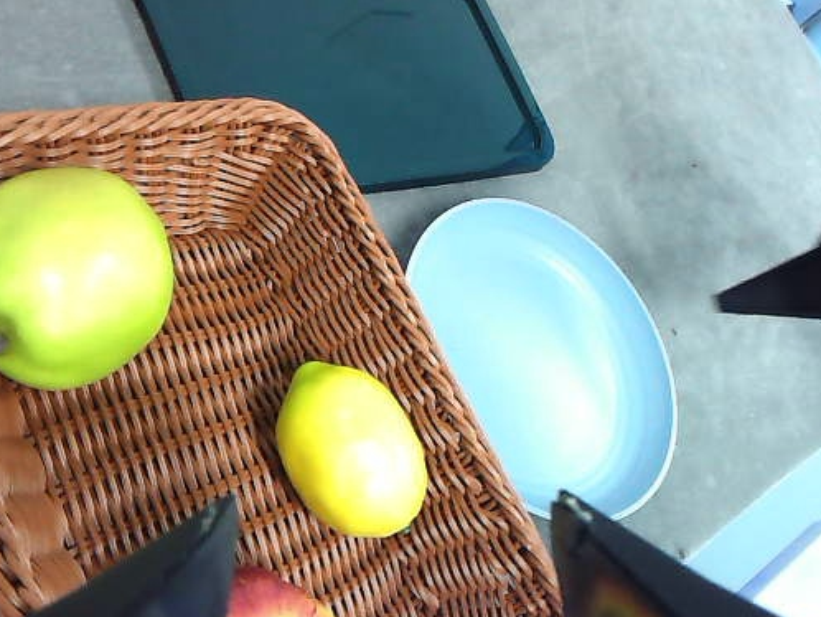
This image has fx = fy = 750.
Measured sideways from the fingers, the position of the yellow lemon is 1.8 centimeters left.
In the comparison of the brown wicker basket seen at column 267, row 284 and the green apple, the gripper's nearest is the green apple.
Pointing the fingers straight at the flat black tray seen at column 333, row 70 calls for a shift of 3.9 centimeters left and 8.1 centimeters up.
Along where the gripper points, the separation between its tips and the flat black tray is 38.4 centimeters.
The approach-axis offset between the TCP and the blue-grey plate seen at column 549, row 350 is 32.7 centimeters.
To line up with the blue-grey plate, the gripper must shift right.
Along the tool axis, the yellow lemon sits beyond the tool tip by 15.0 centimeters.
